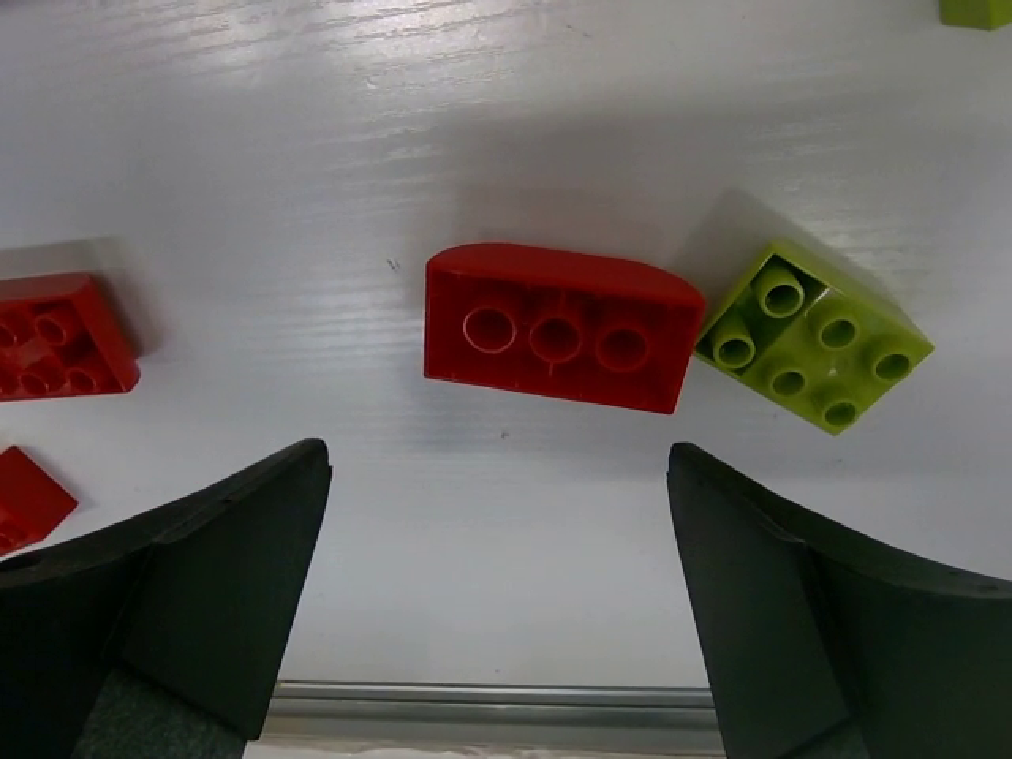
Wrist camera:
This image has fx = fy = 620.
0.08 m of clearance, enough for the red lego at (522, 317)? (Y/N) Y
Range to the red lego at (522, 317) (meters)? It's about 0.148 m away.
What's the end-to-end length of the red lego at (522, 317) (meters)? It's 0.062 m long.
